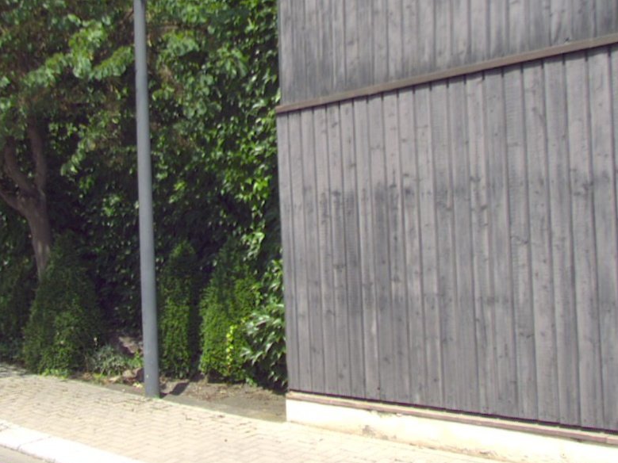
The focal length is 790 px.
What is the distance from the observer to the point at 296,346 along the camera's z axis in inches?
305

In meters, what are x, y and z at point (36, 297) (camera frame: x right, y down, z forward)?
(-3.52, 0.83, 9.83)

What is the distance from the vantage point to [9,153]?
9439 mm

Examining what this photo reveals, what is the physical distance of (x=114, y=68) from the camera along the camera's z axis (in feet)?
23.2

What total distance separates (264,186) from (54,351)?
116 inches

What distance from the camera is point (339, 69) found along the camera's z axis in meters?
6.21

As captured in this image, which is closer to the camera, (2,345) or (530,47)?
(530,47)

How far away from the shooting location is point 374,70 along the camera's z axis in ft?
19.7

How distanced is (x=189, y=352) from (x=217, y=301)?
2.59 ft

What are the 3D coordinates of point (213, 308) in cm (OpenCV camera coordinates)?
(-103, 81, 844)

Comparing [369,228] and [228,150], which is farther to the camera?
[228,150]

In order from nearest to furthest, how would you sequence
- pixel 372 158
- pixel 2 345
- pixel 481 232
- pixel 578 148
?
1. pixel 578 148
2. pixel 481 232
3. pixel 372 158
4. pixel 2 345

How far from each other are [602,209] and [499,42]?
128 cm

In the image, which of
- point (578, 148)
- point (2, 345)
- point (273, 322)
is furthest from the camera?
point (2, 345)

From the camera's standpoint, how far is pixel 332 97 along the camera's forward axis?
20.0 feet

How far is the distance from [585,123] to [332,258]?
1982mm

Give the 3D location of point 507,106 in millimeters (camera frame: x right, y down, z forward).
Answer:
(1232, -769, 5332)

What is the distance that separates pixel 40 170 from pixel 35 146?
1.10ft

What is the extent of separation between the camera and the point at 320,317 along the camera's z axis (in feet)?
20.4

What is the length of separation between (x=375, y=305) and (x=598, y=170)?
5.78 feet

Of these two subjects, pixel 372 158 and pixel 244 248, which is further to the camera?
pixel 244 248

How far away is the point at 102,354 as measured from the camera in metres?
8.89

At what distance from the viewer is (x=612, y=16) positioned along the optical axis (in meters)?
5.00
